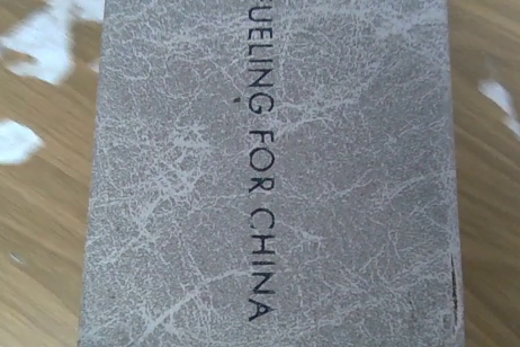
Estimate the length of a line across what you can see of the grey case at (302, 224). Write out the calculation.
Real size ≈ 6.2 cm
Edges: (89, 224), (457, 224)
Size in pixels = 457 - 89 = 368 px
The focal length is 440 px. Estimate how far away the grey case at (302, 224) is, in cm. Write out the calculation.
Distance = focal length * real size / size in pixels = 440 * 6.2 / 368 = 7.4 cm
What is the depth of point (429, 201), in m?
0.074
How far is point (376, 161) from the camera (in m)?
0.075
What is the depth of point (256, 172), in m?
0.075
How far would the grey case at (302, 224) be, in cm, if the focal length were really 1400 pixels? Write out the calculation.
Distance = focal length * real size / size in pixels = 1400 * 6.2 / 368 = 23.6 cm
